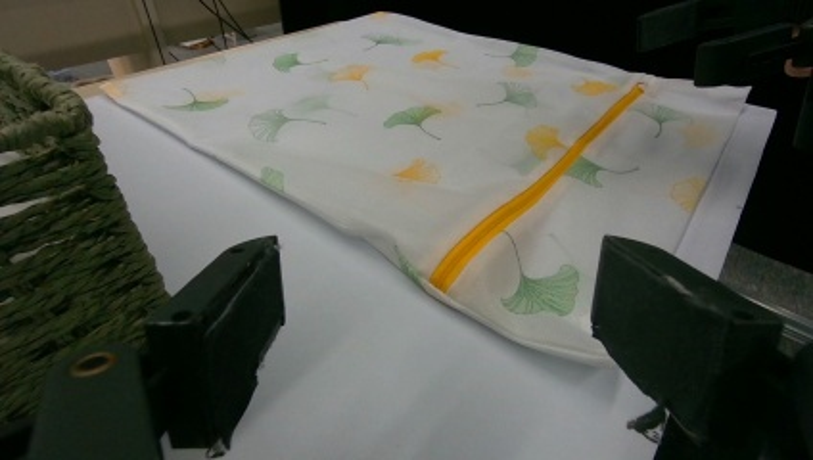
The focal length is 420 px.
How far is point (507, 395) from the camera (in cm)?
18.1
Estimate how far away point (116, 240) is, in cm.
13.6
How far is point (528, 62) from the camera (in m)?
0.537
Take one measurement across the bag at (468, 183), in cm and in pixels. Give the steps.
Physical size ≈ 47.1 cm
Edges: (135, 114), (730, 239)
Size in the image = sqrt((730 - 135)^2 + (239 - 114)^2) = 608 px
